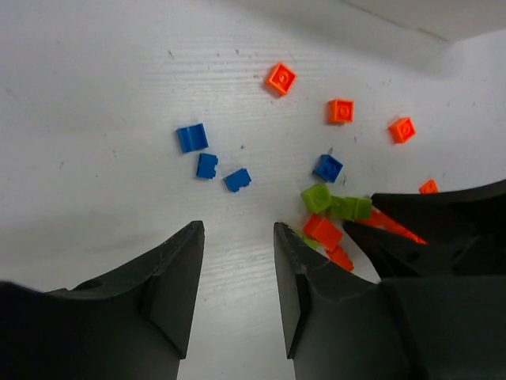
Is the green brick at pixel x=317, y=197 leftwards compared to the claw? True or false? false
Is the small blue lego at pixel x=329, y=168 leftwards compared to the claw? True or false? false
Is the small orange cube at pixel x=281, y=78 leftwards compared to the claw? True or false? false
How far is the small orange cube at pixel x=281, y=78 beyond where the jaws currently end, along the gripper axis? Report lengths in inches. Reply in plain English. 4 inches ahead.
how far ahead along the gripper direction is the small blue lego at pixel x=329, y=168
Report lengths in inches. Reply in plain English. The small blue lego at pixel x=329, y=168: 3 inches.
How far ahead along the tool axis is the green brick at pixel x=317, y=197 from the TCP? Report lengths in inches. Reply in plain English. 2 inches.
